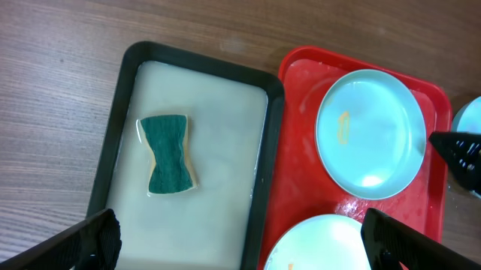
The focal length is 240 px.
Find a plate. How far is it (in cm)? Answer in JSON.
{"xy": [370, 124], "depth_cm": 36.4}
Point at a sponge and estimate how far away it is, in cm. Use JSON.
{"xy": [173, 179], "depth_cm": 26.9}
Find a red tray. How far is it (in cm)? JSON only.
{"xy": [308, 196], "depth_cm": 33.7}
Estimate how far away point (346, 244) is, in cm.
33.8
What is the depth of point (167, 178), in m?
0.268
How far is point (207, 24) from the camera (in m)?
0.324
